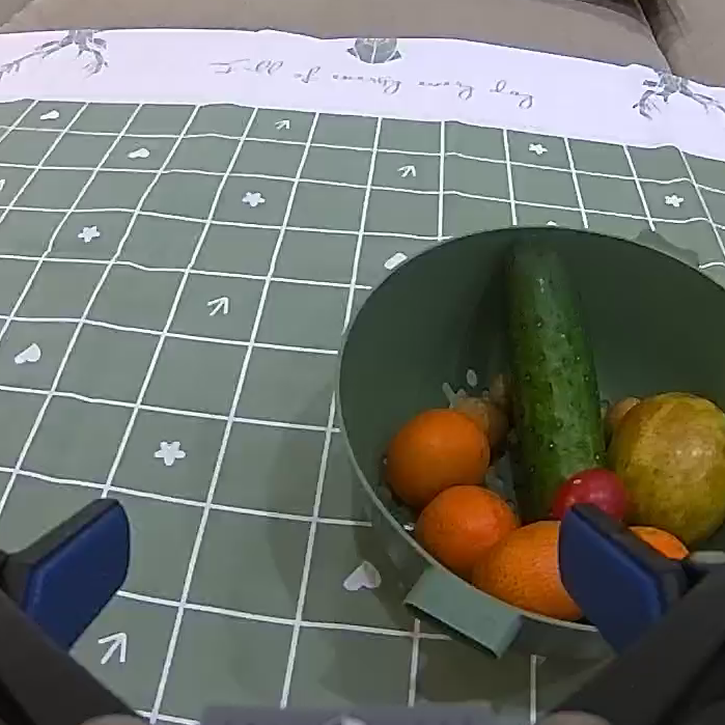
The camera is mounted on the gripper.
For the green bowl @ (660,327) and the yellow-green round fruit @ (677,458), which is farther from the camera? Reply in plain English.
The green bowl, it's more distant.
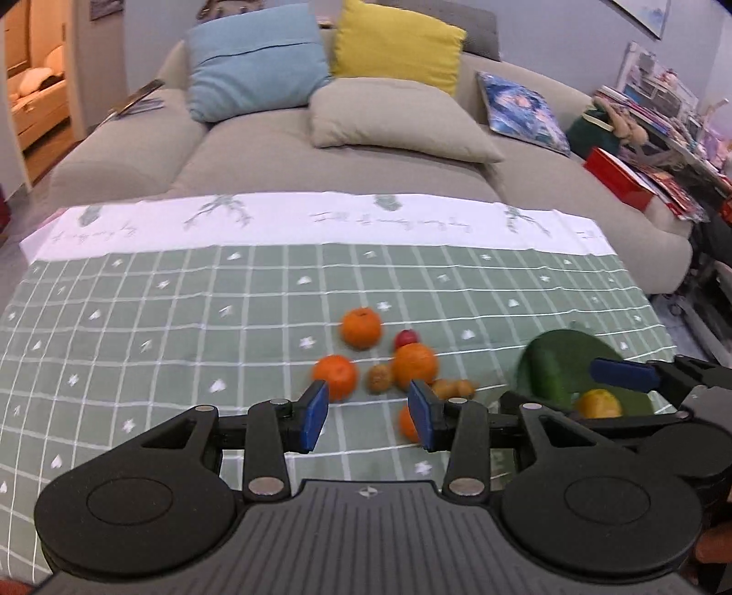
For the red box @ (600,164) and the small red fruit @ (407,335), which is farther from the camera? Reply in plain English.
The red box, it's more distant.
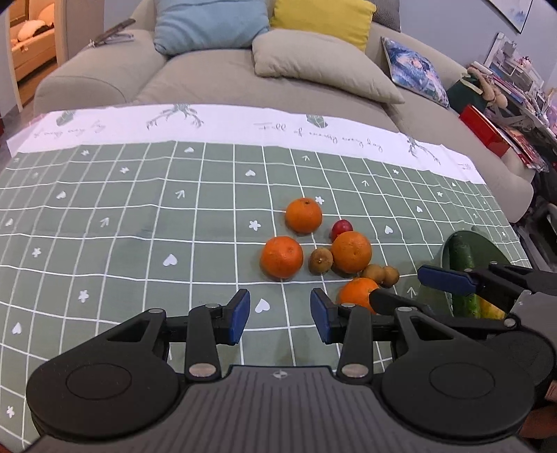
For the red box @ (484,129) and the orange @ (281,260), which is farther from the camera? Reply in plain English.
The red box, it's more distant.
